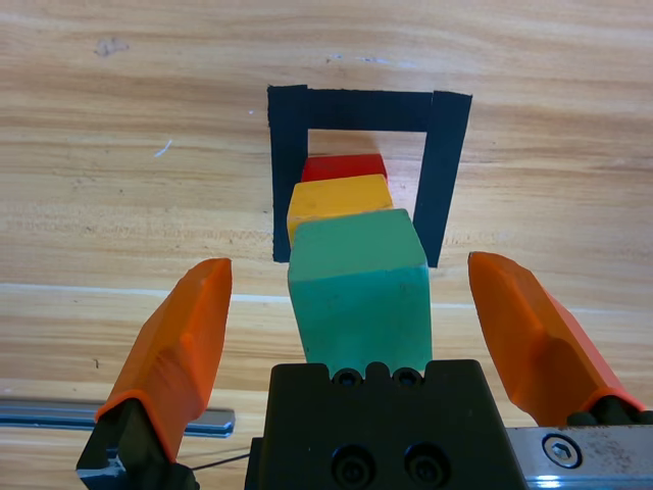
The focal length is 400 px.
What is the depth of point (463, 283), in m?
0.255
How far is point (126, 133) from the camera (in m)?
0.214
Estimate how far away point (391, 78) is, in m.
0.197
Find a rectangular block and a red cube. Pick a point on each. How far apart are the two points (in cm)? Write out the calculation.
Rectangular block: at (359, 270), depth ~ 11.2 cm
Red cube: at (343, 165), depth ~ 20.6 cm
Gap in the image plane ~ 4.8 cm
Depth gap = 20.6 - 11.2 = 9.4 cm
Straight-line distance = sqrt(gap in the image plane**2 + depth gap**2) = sqrt(4.8**2 + 9.4**2) = 10.6 cm
